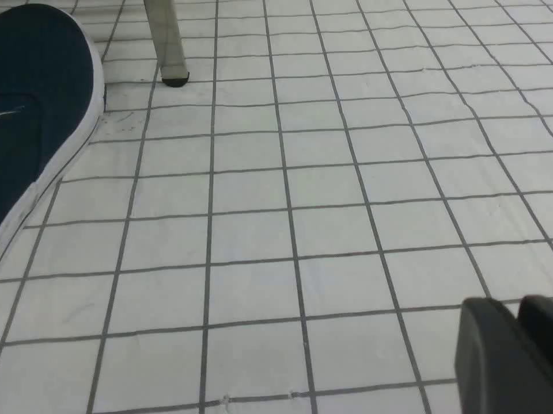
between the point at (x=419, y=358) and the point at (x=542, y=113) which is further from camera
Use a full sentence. Of the point at (x=419, y=358) and the point at (x=542, y=113), the one with the larger depth is the point at (x=542, y=113).
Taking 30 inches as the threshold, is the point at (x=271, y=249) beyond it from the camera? No
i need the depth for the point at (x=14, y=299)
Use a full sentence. The distance between the lens and the point at (x=14, y=299) is 12.1 inches.
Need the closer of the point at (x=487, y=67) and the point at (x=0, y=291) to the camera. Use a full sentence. Comparing the point at (x=487, y=67) with the point at (x=0, y=291), the nearer to the camera is the point at (x=0, y=291).
